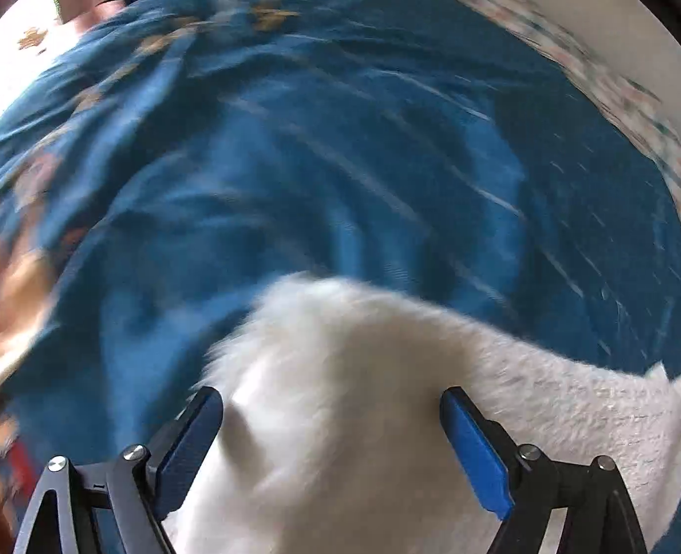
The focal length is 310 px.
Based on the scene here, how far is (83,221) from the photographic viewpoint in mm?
133

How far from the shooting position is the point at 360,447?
0.344 feet

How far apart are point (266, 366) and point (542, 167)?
246 millimetres

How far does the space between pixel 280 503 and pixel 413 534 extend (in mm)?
60

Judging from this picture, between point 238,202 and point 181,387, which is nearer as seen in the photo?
point 181,387

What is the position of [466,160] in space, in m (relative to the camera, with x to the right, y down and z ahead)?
(0.083, -0.077, 0.176)

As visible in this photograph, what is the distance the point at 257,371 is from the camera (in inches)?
4.44

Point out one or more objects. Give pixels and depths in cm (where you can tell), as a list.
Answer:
- checked sheet (625, 96)
- fluffy white knitted sweater (378, 413): 11.1 cm
- blue striped bedspread (329, 166): 15.6 cm

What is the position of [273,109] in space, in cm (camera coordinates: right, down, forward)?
(-4.0, -10.6, 16.5)

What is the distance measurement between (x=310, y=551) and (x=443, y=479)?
6.4 centimetres

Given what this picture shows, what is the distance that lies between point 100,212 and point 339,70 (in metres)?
0.188

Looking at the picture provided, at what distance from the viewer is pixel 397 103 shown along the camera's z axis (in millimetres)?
182

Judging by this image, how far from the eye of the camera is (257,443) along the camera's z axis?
0.102 metres

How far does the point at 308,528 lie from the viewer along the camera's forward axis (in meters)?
0.087

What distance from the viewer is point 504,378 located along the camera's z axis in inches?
4.89

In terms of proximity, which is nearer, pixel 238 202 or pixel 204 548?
pixel 204 548

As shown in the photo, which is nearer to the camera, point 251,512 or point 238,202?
point 251,512

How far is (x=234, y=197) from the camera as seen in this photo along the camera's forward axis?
14.3 centimetres
